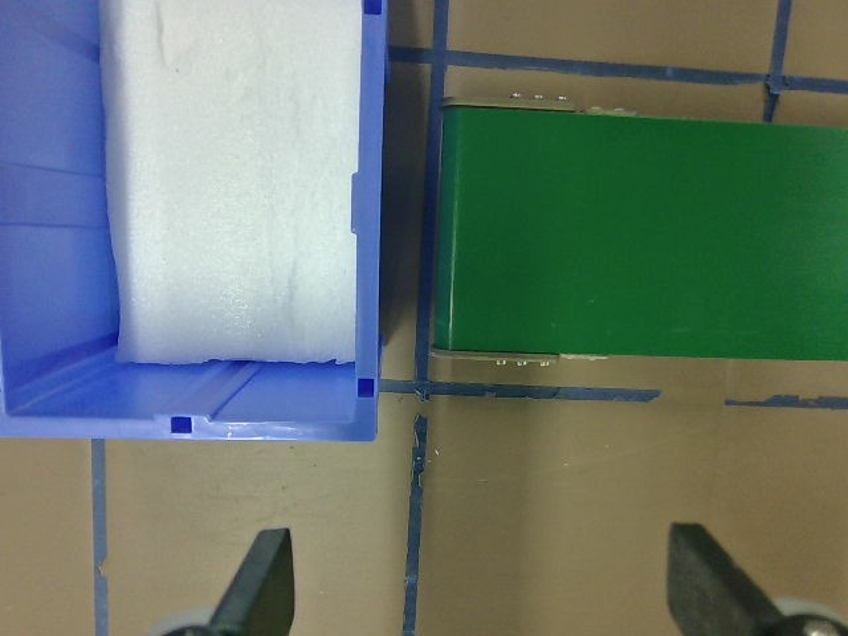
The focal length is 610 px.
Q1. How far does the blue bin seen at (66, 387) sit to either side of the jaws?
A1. left: 8.9 inches

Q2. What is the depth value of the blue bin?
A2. about 14.3 inches

